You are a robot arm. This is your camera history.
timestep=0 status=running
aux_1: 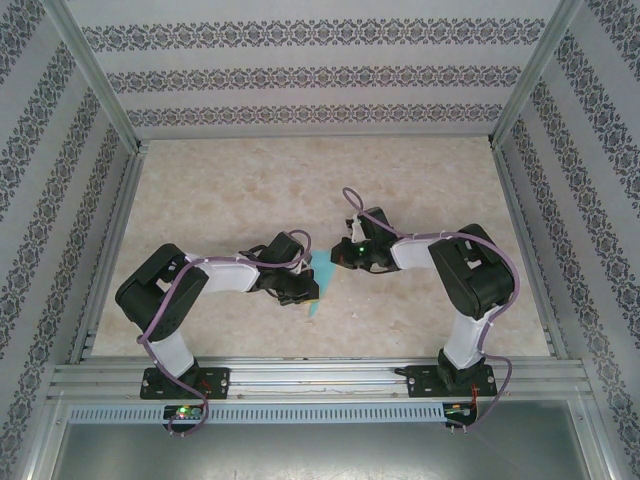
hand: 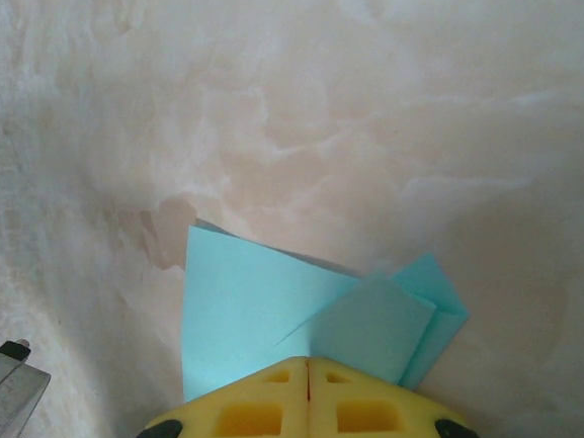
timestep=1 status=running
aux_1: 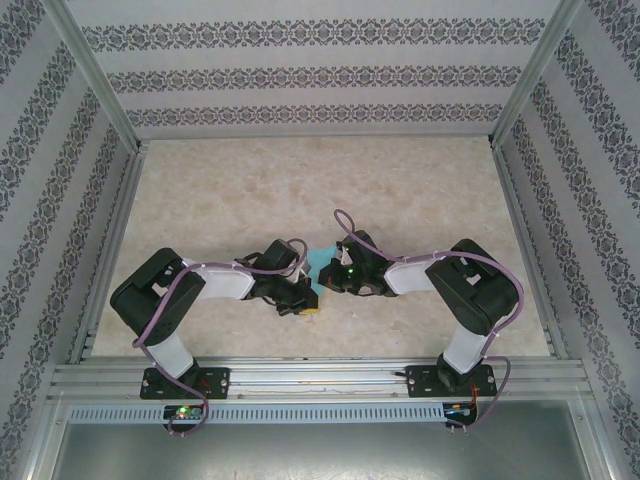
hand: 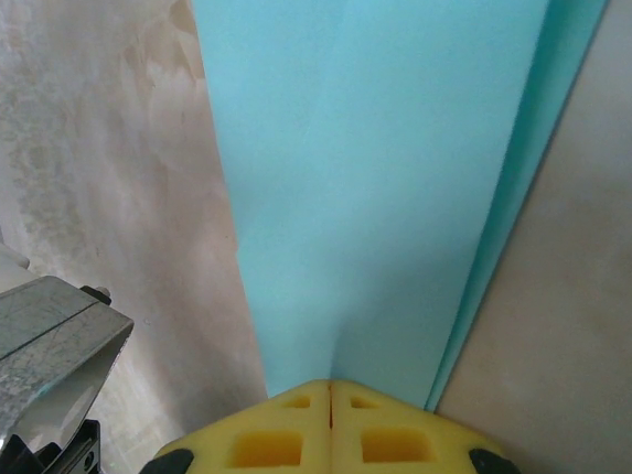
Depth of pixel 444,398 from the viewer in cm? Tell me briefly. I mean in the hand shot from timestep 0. Maybe 7.2 cm.
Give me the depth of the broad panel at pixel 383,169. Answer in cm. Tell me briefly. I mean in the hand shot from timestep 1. Depth: 6.9 cm.
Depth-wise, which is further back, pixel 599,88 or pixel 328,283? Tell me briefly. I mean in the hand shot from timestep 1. Farther: pixel 328,283
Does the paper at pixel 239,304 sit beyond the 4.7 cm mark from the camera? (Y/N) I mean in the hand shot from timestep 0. Y
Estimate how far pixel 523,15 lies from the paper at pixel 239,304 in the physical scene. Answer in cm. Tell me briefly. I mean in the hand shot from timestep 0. Around 9.1 cm.
